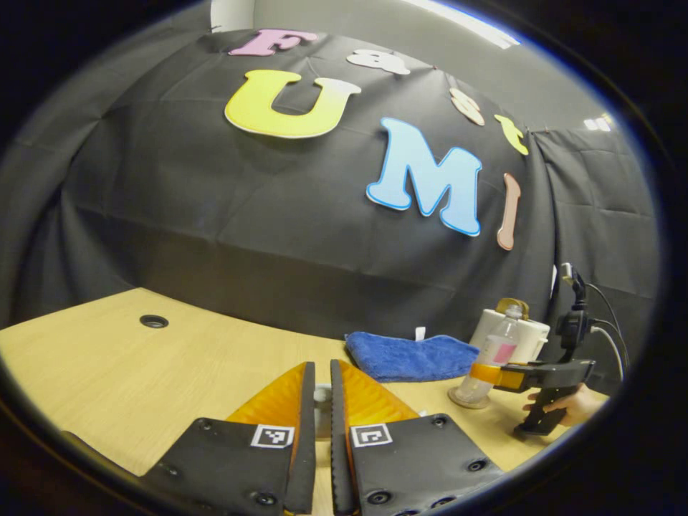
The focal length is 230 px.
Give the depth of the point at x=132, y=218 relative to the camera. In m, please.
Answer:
0.383 metres
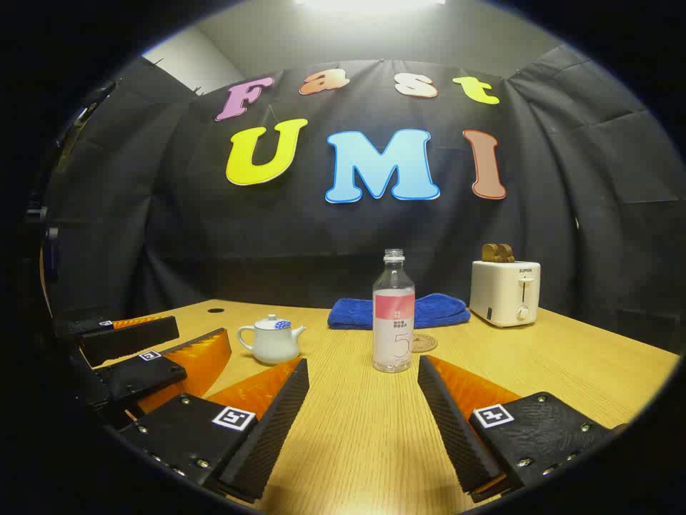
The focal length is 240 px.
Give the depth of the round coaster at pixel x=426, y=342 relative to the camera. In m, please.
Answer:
0.374 metres
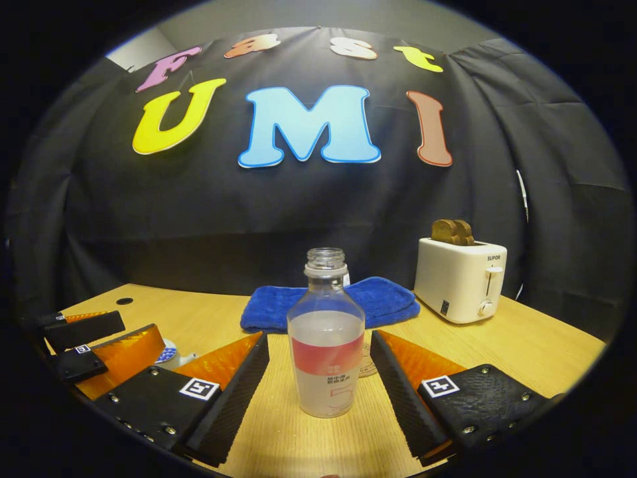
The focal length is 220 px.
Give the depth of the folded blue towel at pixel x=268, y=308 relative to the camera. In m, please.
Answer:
0.357 metres
